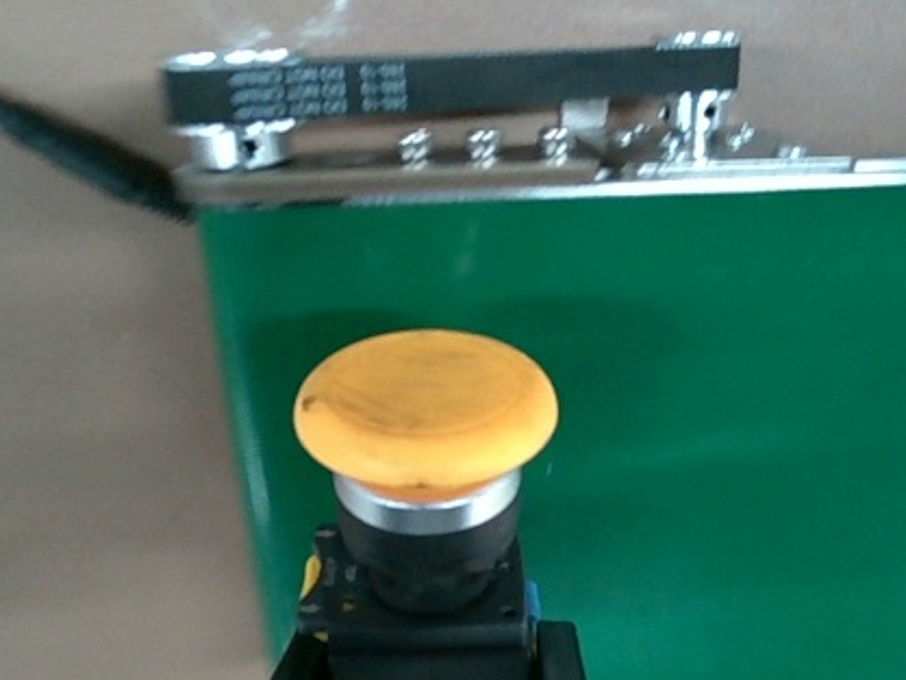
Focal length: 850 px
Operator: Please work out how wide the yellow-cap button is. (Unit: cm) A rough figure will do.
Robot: 4 cm
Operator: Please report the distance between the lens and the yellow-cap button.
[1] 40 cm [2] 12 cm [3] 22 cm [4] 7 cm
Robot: 2
